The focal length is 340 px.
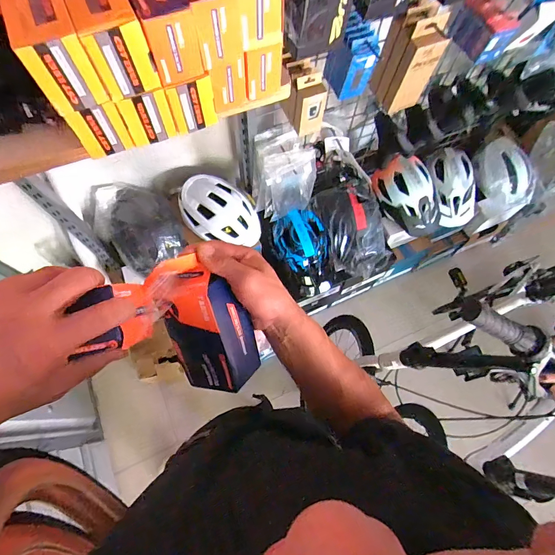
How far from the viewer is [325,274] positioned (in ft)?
4.07

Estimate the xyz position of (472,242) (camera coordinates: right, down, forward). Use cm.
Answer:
(89.6, -15.9, 156.3)

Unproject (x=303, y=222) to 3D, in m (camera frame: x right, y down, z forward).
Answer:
(0.087, -0.187, 1.151)

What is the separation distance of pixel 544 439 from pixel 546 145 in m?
1.08

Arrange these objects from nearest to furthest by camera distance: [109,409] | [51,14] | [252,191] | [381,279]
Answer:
[51,14] < [252,191] < [109,409] < [381,279]

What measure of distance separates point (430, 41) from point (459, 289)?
99.0 cm

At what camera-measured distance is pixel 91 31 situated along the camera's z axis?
1.097 ft

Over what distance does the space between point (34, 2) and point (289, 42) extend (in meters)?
0.37

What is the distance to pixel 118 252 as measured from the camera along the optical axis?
3.616 ft

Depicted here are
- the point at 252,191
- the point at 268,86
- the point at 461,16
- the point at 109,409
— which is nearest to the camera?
the point at 268,86

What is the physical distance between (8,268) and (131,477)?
88.5 centimetres

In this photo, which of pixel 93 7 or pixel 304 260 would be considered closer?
pixel 93 7

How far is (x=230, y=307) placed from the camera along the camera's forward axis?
389 mm

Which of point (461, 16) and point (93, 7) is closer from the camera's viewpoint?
point (93, 7)

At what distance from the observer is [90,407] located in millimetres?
1361

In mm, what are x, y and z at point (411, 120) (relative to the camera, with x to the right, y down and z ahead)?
(412, -482, 1042)

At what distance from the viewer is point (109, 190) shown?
1.06m

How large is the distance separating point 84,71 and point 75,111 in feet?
0.17

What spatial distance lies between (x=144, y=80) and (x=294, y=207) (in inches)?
29.38

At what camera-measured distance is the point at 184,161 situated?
3.732ft

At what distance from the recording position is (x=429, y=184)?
48.21 inches

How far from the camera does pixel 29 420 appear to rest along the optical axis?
106.7cm

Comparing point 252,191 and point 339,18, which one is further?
point 252,191
